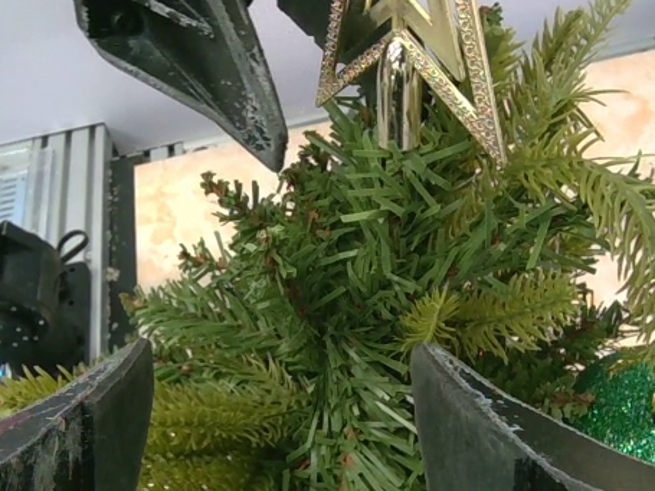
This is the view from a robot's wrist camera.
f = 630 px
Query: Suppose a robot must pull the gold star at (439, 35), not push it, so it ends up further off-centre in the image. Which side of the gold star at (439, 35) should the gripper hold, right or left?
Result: right
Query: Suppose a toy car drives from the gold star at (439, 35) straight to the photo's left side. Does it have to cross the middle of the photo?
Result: yes
